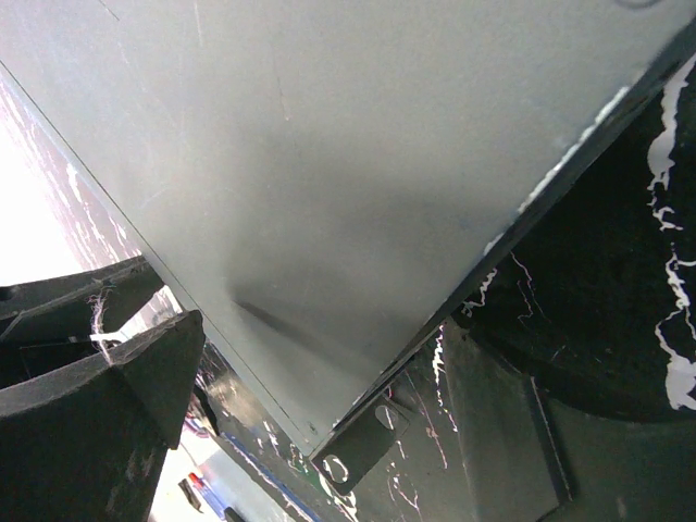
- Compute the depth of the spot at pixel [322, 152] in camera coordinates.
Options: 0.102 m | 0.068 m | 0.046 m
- 0.102 m
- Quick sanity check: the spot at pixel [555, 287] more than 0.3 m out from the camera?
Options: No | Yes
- No
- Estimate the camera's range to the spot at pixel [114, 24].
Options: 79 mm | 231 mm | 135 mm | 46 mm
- 135 mm
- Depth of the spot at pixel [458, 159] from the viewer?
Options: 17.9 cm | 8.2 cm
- 8.2 cm
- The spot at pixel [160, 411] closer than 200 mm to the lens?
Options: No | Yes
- Yes
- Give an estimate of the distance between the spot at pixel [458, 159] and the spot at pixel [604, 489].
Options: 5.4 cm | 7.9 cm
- 5.4 cm
